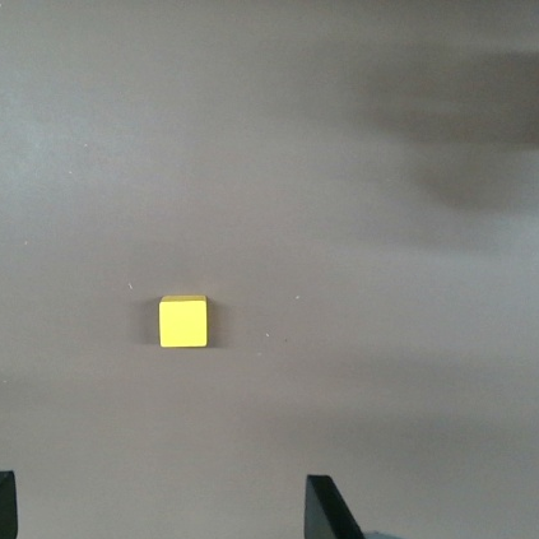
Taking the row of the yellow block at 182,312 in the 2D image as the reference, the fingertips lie below it.
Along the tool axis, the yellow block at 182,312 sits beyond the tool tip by 0.363 m.
